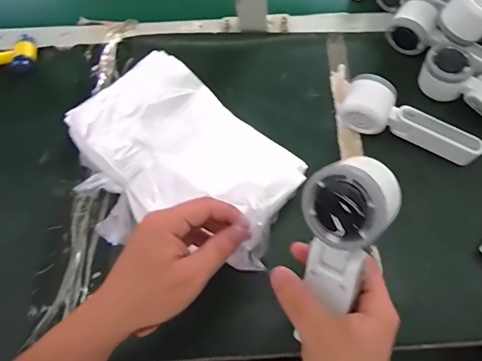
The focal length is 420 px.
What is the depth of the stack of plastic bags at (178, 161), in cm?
46.3
